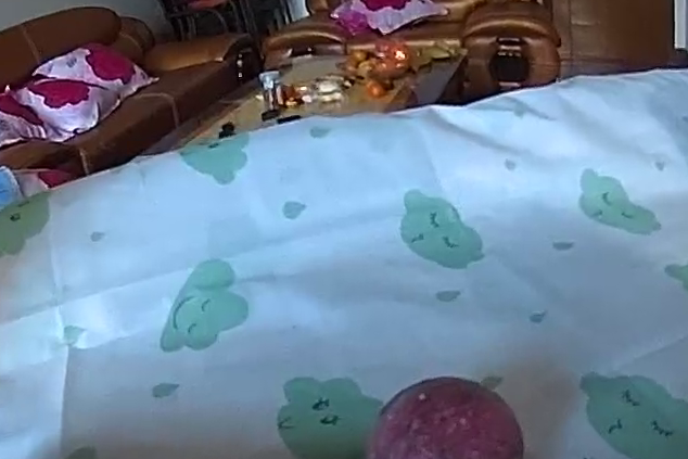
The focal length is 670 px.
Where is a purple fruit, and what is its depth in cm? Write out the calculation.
Position in the image: (445, 449)
Endpoints: (366, 452), (523, 452)
Size in the image = 523 - 366 = 157 px
True size: about 5.0 cm
Distance = focal length * true size / size in the image = 670 * 5.0 / 157 = 21.3 cm
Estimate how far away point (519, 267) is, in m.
0.362
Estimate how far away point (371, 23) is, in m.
3.189
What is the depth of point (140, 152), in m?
2.478
